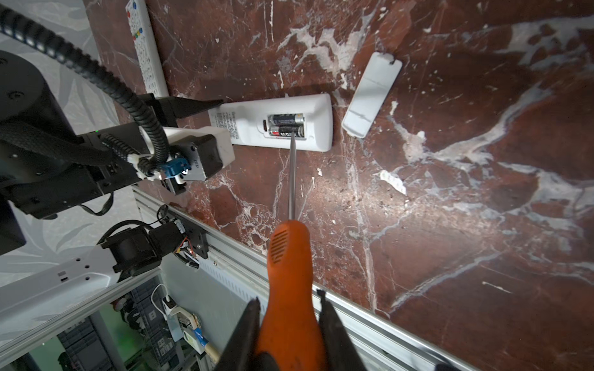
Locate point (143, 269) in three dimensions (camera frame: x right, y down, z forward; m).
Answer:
(-0.307, 0.157, 0.416)

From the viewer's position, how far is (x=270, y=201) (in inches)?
11.84

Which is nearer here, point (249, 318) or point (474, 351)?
point (249, 318)

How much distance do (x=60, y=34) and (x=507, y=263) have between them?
0.896 meters

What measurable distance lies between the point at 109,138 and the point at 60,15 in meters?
0.629

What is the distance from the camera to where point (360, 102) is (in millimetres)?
189

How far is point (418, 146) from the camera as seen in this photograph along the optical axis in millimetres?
176

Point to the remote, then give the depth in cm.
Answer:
(320, 121), 20.3 cm

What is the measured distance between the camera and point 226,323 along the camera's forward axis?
0.522 m

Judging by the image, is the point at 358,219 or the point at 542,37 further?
the point at 358,219

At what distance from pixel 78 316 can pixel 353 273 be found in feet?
2.869

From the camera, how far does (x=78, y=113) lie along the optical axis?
1.810 ft

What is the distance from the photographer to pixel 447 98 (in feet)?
0.517

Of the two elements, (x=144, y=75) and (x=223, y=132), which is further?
(x=144, y=75)

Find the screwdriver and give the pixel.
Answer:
(288, 255)

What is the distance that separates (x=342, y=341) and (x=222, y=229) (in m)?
0.372

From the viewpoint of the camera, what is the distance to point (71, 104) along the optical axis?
53.8cm

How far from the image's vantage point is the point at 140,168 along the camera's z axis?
0.158 meters

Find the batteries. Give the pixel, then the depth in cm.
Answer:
(285, 129), 22.3 cm

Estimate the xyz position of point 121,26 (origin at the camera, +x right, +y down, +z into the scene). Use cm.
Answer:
(-34.2, -29.0, 40.6)
